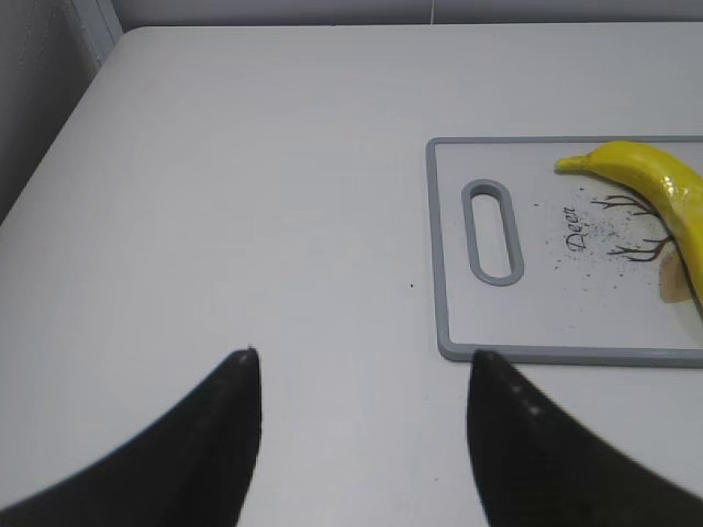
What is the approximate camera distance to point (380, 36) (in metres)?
0.64

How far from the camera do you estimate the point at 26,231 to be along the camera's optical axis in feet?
1.53

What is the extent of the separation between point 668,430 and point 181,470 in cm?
35.1

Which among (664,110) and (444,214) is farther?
(664,110)

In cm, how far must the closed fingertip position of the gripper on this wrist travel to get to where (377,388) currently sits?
25.0

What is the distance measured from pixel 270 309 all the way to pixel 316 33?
39.1cm

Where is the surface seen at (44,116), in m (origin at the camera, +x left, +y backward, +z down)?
(0.347, -0.608, -0.146)

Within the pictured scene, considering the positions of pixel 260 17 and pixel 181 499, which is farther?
pixel 260 17

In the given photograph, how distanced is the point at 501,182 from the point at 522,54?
0.21 meters

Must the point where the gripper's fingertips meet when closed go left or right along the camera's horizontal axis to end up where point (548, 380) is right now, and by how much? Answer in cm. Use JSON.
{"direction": "right", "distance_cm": 12.7}

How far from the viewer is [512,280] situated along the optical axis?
0.40m

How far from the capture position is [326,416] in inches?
13.84

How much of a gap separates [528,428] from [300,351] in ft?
1.01

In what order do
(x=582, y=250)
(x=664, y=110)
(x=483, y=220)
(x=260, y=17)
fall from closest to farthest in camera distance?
(x=582, y=250)
(x=483, y=220)
(x=664, y=110)
(x=260, y=17)

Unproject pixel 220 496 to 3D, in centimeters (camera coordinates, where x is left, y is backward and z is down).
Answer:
(2.3, -9.1, 4.2)

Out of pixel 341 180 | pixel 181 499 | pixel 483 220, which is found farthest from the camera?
pixel 341 180

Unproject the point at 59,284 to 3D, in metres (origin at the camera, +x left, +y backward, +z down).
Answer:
(0.233, -0.429, 0.030)

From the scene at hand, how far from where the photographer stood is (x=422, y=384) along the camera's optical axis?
362mm

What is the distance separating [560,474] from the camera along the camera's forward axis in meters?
0.07

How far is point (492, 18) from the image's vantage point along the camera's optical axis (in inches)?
26.10

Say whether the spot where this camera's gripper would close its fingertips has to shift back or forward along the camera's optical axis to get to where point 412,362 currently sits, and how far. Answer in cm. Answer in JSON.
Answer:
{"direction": "forward", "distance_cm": 25.3}

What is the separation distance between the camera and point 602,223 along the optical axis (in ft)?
1.42

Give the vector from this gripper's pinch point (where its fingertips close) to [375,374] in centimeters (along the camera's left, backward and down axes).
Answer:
(-1.2, -24.8, 5.5)

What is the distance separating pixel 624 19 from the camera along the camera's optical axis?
653 mm

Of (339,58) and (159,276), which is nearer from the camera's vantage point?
(159,276)

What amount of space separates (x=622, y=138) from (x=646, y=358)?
229 mm

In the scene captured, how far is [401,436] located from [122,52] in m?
0.56
